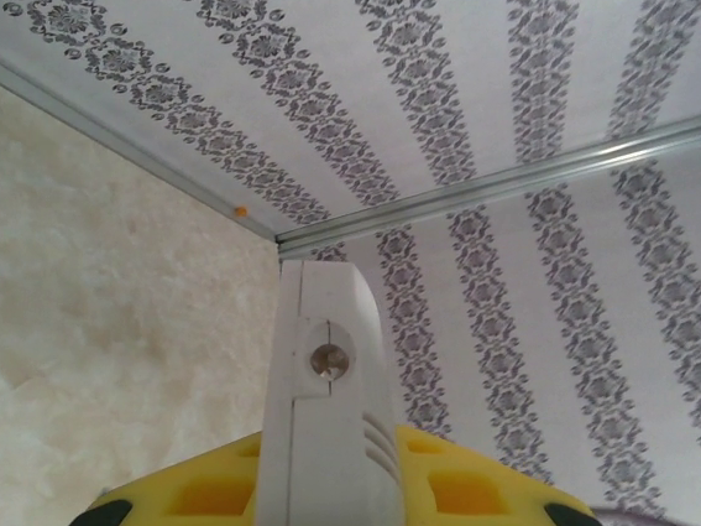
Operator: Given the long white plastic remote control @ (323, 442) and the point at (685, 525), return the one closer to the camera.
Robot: the long white plastic remote control @ (323, 442)
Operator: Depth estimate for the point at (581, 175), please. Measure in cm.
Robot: 81.8 cm
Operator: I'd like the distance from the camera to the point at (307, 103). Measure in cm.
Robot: 59.0 cm
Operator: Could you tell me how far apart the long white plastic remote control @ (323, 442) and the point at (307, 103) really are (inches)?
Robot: 22.7 in
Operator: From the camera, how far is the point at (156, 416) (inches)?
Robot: 19.8 in
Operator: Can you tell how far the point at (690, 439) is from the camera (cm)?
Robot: 68.7 cm
